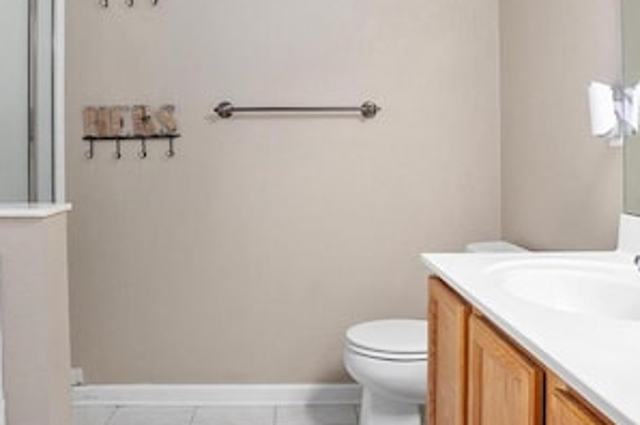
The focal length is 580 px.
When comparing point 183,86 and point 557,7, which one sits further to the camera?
point 183,86

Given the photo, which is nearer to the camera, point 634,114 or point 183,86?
point 634,114

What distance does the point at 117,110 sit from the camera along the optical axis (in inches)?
96.9

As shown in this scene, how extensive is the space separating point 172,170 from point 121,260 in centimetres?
46

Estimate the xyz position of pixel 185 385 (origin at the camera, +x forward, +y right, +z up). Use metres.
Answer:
(2.64, -0.60, -0.75)

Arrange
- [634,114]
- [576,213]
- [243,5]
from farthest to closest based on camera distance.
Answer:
[243,5] → [576,213] → [634,114]

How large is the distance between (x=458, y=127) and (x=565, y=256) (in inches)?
46.3

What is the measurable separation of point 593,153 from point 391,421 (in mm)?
1168

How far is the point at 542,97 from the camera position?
216cm

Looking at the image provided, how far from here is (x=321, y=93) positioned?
8.31 ft

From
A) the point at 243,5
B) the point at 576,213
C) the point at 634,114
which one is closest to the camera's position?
the point at 634,114

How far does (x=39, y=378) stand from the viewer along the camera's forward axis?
159 cm

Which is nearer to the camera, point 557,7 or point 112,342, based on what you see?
point 557,7

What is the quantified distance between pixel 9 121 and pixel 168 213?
0.75m

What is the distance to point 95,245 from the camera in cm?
256

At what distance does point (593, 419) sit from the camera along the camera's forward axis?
2.62 feet

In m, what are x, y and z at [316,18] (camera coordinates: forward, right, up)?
(2.50, -0.02, 0.87)

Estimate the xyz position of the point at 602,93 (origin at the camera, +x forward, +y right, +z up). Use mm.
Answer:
(1608, 770, 336)

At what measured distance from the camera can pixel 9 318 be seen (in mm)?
1556

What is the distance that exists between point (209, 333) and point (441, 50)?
1.63m

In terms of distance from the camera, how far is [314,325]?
104 inches

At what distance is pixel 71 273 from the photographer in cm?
258

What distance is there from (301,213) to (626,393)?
6.35 feet
